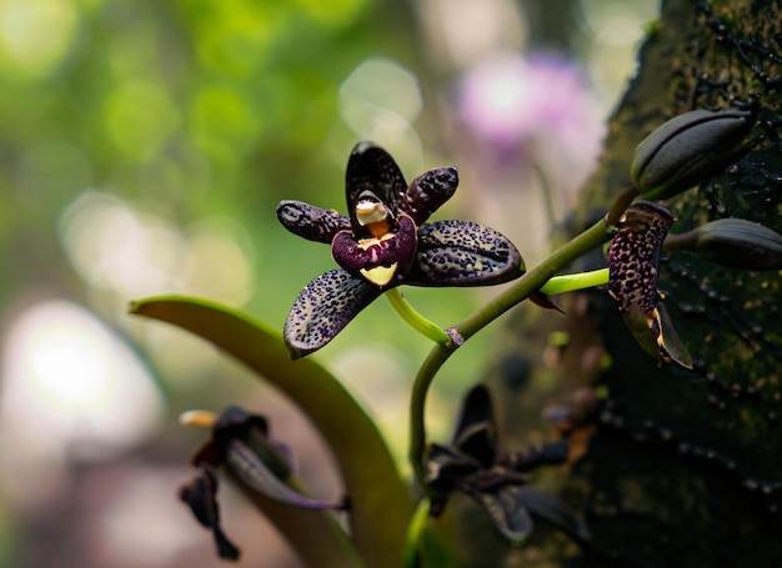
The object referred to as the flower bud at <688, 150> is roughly 0.8 inches long.
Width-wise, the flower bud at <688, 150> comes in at 0.4 inches.
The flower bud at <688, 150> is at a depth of 6.5 inches.
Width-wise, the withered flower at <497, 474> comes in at 1.3 inches.
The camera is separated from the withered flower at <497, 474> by 8.6 inches.
